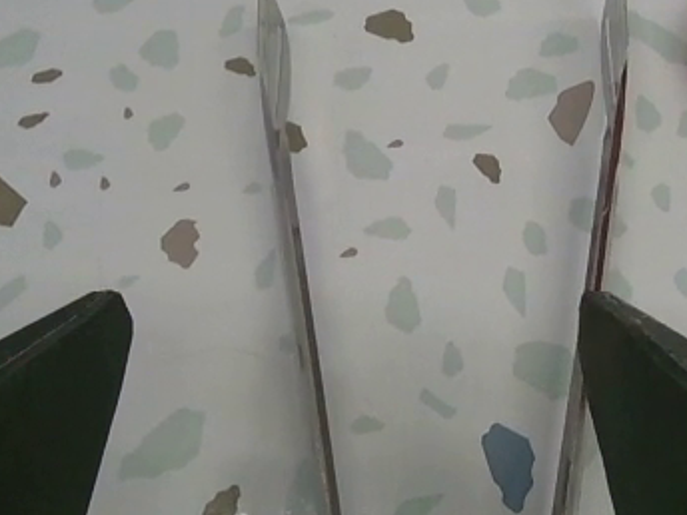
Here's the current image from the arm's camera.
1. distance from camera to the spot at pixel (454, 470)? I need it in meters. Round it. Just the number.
0.20
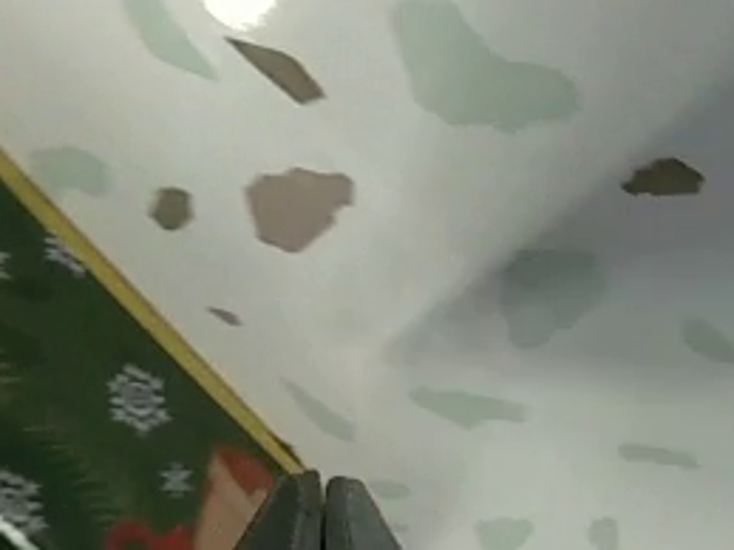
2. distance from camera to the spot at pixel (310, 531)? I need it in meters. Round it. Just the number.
0.12
